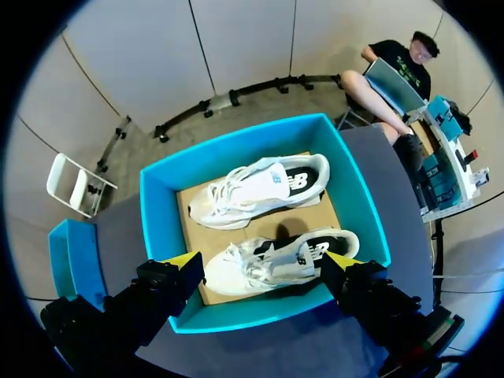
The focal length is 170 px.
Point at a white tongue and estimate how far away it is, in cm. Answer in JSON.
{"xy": [268, 184], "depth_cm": 27.7}
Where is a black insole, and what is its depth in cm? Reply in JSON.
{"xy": [302, 177], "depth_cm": 33.2}
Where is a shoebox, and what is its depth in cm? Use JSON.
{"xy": [209, 161], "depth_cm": 30.9}
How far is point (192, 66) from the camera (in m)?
0.965
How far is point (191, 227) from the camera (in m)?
0.353
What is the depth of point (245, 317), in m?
0.201
